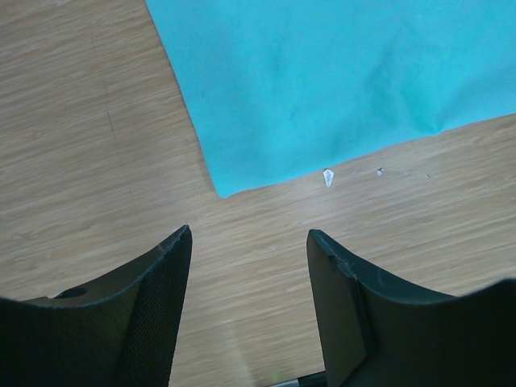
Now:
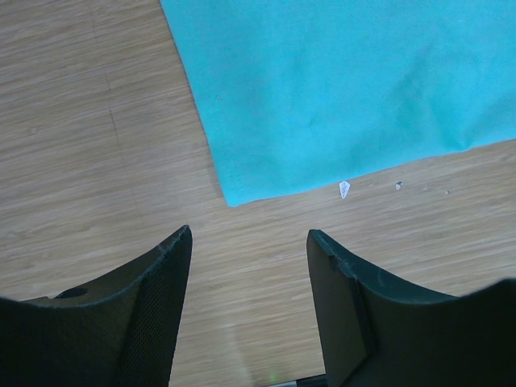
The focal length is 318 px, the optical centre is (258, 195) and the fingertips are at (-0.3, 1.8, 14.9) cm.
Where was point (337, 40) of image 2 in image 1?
[309, 38]
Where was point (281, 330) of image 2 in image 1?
[279, 325]
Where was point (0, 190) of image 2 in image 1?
[7, 193]
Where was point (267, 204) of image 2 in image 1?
[256, 195]
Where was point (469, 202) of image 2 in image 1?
[450, 185]
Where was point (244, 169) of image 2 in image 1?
[232, 161]
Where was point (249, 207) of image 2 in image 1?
[239, 198]
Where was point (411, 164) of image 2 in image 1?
[389, 150]
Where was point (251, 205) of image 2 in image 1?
[242, 197]
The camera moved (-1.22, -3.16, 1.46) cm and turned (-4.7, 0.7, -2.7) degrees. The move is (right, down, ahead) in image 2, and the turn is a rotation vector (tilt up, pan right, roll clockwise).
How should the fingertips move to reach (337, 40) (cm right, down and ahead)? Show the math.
Match in image 1: (309, 38)
Lens distortion: small
Without the rotation = (309, 38) rotated by (4.7, -0.7, 2.7) degrees = (316, 7)
Shift in y = 7 − 40 = -33 px
Pixels from centre = 7 − 195 = -188 px
Depth = (focal length × move down − pixels from centre × move ahead) ÷ shift = (318 × (-3.16) − (-188) × 1.46) ÷ (-33) = (-1004.88 − (-274.48)) ÷ (-33) = -730.4 ÷ (-33) = 22.1 cm
Right of the camera = (x − centre x) × depth ÷ focal length = (337 − 258) × 22.1 ÷ 318 = 5.5 cm
Down from the camera = (y − centre y) × depth ÷ focal length = (40 − 195) × 22.1 ÷ 318 = -10.8 cm
Offset = (right, down, depth) − fingertips = (5.5, -10.8, 22.1) − (-0.3, 1.8, 14.9) = (5.8, -12.6, 7.2) cm
Would the fingertips close on that exact spot? no
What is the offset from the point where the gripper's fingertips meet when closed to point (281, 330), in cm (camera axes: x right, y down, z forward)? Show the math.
Match in image 1: (279, 325)
Lens distortion: small
Without the rotation = (279, 325) rotated by (4.7, -0.7, 2.7) degrees = (269, 296)
Shift in y = 296 − 330 = -34 px
Pixels from centre = 296 − 195 = 101 px
Depth = (focal length × move down − pixels from centre × move ahead) ÷ shift = (318 × (-3.16) − 101 × 1.46) ÷ (-34) = (-1004.88 − 147.46) ÷ (-34) = -1152.34 ÷ (-34) = 33.9 cm
Right of the camera ≈ 2.5 cm
Down from the camera ≈ 14.5 cm
Offset = (right, down, depth) − fingertips = (2.5, 14.5, 33.9) − (-0.3, 1.8, 14.9) = (2.8, 12.7, 19.0) cm
Would the fingertips close on that exact spot? no
